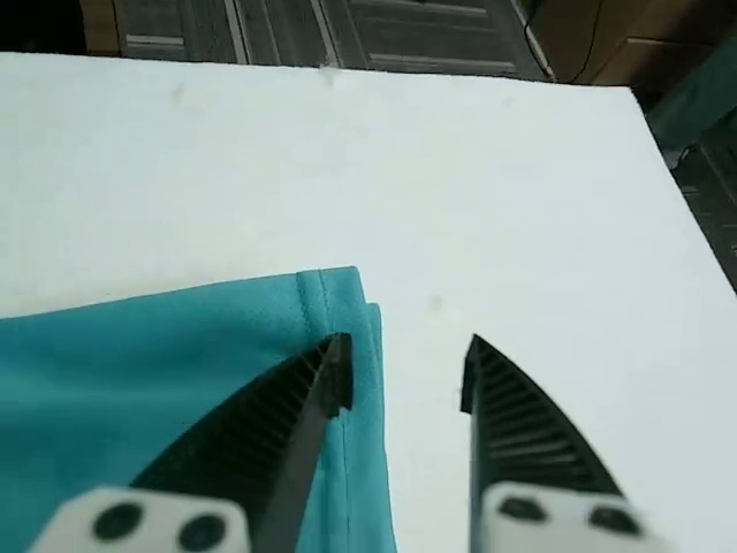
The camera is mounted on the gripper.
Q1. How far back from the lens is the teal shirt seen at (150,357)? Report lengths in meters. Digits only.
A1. 0.166

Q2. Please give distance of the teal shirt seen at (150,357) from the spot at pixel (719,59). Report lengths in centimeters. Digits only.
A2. 153.1

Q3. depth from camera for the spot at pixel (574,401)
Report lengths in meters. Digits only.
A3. 0.249

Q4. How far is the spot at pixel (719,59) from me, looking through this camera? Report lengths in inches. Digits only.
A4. 50.0

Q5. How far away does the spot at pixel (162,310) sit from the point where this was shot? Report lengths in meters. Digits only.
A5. 0.166

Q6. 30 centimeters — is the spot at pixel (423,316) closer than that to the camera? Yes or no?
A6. yes

